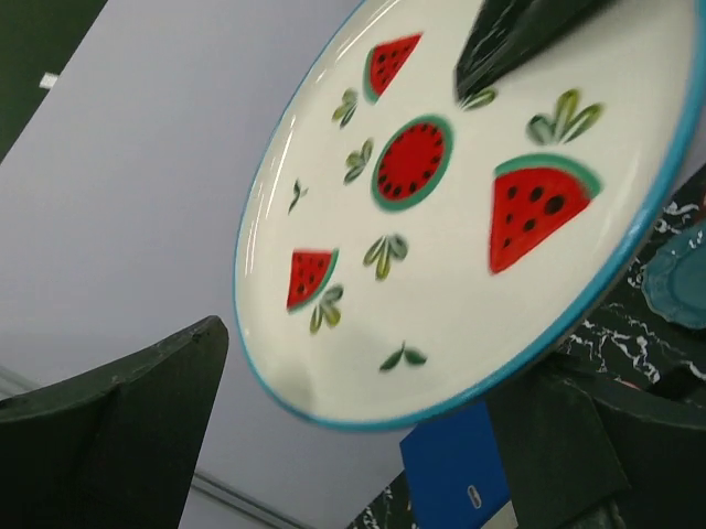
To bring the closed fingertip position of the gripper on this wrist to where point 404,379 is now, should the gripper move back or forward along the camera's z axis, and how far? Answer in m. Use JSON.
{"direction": "back", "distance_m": 0.023}

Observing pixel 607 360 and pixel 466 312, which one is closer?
pixel 466 312

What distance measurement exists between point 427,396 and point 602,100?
0.089 meters

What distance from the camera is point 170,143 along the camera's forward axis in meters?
0.667

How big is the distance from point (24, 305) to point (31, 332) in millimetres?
50

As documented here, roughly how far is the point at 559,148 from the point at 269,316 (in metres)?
0.141

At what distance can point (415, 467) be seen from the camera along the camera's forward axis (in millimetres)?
811

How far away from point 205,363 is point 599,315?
0.804 metres

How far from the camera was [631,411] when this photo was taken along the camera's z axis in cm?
6.8

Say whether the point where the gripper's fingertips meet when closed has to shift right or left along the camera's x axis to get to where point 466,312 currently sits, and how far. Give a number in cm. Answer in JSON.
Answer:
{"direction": "right", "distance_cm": 3.3}

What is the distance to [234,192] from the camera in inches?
27.68

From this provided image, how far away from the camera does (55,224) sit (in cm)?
68.4

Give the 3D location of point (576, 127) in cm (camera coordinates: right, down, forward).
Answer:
(5.9, -3.7, 11.3)

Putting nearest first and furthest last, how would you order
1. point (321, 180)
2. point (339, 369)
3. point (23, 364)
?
1. point (339, 369)
2. point (321, 180)
3. point (23, 364)

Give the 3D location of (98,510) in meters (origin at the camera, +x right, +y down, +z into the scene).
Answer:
(-0.046, 0.044, 0.077)

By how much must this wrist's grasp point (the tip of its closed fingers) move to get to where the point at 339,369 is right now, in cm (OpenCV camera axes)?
(-0.4, 1.6, 0.3)

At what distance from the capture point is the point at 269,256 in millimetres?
229

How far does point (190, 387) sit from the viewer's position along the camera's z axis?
116 mm

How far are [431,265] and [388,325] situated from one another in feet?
0.081

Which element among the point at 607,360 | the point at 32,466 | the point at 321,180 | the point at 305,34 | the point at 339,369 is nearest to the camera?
the point at 32,466

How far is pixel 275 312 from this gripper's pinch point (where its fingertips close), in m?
0.062

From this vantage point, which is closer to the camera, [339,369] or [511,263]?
[511,263]

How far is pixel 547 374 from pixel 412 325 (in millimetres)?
49

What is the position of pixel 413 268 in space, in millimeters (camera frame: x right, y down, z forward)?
(20, 0, 148)

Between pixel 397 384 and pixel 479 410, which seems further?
pixel 479 410

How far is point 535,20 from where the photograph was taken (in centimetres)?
12.6

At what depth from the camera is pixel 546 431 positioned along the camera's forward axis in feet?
0.304
